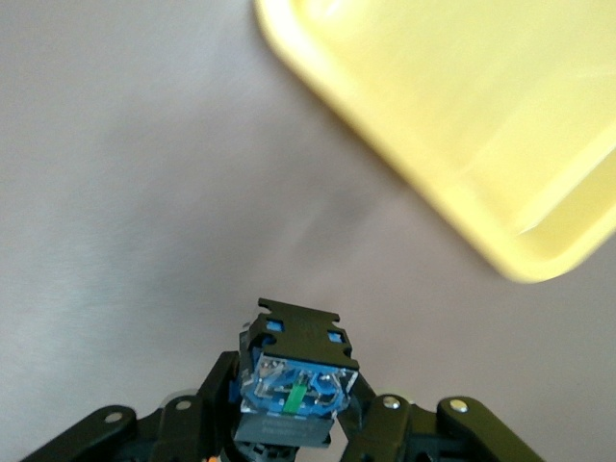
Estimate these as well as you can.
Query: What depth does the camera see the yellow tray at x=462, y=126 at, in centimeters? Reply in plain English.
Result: The yellow tray at x=462, y=126 has a depth from the camera of 23.1 centimeters.
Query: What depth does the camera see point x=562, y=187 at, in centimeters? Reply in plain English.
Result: Point x=562, y=187 has a depth from the camera of 25.7 centimeters.
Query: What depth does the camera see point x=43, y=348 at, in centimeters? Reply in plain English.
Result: Point x=43, y=348 has a depth from the camera of 24.0 centimeters.
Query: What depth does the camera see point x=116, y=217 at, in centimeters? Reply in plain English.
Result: Point x=116, y=217 has a depth from the camera of 21.8 centimeters.
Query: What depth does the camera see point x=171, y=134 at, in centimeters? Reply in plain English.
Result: Point x=171, y=134 has a depth from the camera of 20.7 centimeters.
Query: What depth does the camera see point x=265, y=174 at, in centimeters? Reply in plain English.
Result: Point x=265, y=174 has a depth from the camera of 22.3 centimeters.
